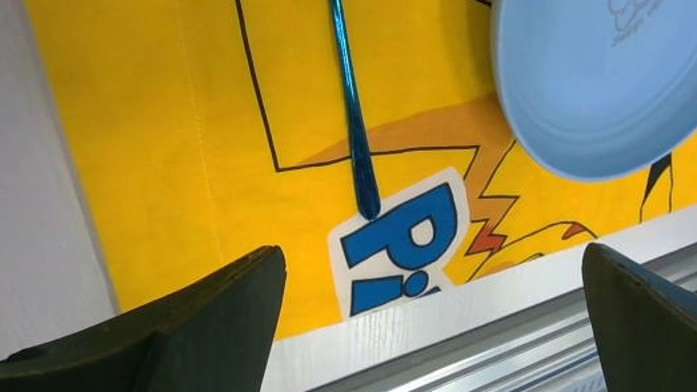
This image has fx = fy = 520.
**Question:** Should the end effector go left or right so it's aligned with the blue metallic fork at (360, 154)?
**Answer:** Left.

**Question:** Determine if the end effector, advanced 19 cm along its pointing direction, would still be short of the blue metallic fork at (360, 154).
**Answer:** Nope.

